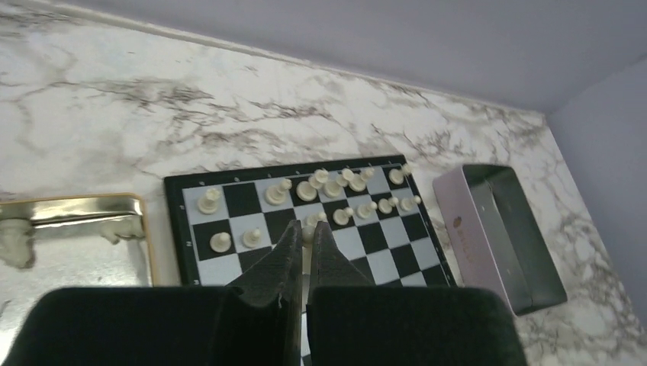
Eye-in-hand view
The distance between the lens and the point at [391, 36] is 43.4 centimeters.
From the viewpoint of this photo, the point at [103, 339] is 3.1 centimeters away.
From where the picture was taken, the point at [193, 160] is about 31.6 centimeters away.
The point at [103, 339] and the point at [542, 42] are 61.7 centimeters apart.
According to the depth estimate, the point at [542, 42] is 48.8 centimeters from the camera.
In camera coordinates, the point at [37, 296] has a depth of 22.6 centimeters.
